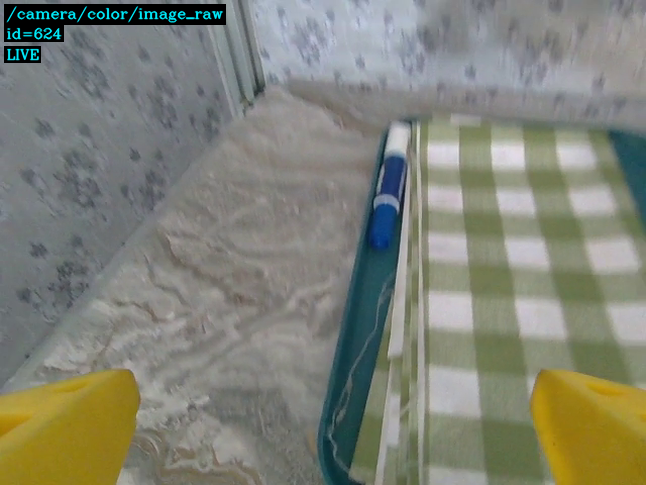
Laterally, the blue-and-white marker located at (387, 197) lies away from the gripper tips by 0.04m to the right.
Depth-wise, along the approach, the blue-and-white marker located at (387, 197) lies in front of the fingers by 0.20m.
